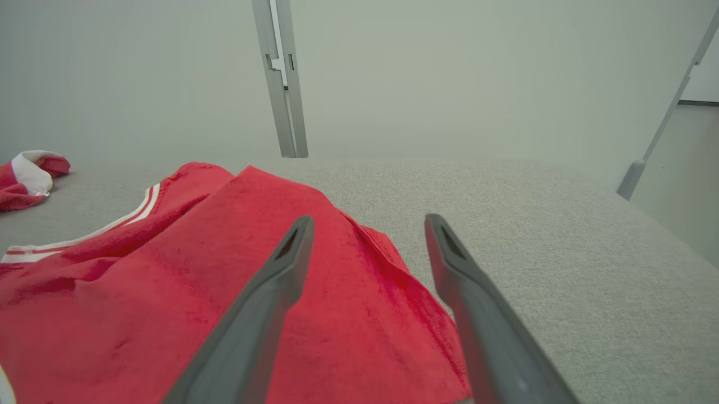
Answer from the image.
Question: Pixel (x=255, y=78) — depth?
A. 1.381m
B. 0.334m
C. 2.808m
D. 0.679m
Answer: D

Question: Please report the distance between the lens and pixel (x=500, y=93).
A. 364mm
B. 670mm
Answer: B

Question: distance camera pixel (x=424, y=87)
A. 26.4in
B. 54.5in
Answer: A

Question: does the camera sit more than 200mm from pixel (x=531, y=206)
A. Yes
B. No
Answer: A

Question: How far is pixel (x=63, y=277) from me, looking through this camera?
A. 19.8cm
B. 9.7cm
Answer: A

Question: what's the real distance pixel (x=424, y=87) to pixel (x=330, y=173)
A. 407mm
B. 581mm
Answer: A

